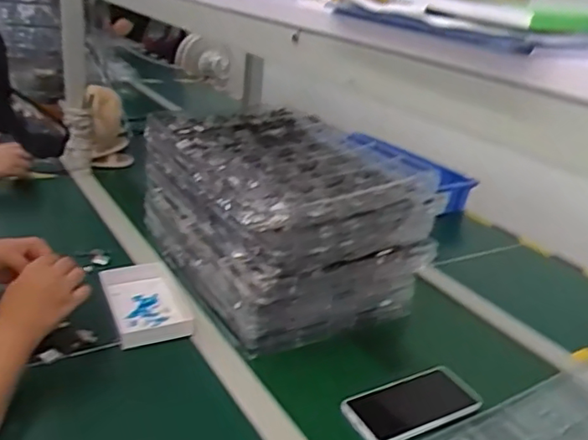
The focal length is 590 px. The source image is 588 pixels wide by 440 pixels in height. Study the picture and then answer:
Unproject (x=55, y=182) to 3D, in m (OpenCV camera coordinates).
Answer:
(-0.486, -0.076, 1.195)

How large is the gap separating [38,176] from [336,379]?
2.511ft

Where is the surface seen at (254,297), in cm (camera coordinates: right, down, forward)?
(-5.2, 10.1, 76.1)

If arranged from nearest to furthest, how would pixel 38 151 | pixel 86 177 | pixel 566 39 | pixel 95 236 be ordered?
1. pixel 566 39
2. pixel 38 151
3. pixel 95 236
4. pixel 86 177

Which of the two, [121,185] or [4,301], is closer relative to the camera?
[4,301]

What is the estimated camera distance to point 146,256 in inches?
39.10

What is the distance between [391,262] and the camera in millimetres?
846

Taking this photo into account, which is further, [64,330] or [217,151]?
[217,151]

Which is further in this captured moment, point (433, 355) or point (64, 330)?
point (433, 355)

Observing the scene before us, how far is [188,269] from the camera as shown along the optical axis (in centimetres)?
91.4

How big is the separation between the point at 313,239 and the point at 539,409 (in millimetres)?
346

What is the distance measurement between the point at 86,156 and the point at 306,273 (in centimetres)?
68.2

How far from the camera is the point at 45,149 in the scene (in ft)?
2.274

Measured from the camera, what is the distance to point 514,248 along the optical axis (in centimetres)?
115.8

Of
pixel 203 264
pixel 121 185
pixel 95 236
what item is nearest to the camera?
pixel 203 264

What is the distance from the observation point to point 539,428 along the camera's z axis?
70.0 cm

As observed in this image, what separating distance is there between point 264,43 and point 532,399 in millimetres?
534

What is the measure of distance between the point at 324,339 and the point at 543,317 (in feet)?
1.679

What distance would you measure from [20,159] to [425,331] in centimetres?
83.6

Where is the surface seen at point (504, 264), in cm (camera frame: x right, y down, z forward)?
(41.4, 8.8, 115.1)

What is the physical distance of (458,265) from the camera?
1141 mm

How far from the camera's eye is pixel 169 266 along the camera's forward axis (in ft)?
3.190

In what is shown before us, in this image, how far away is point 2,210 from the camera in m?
1.090
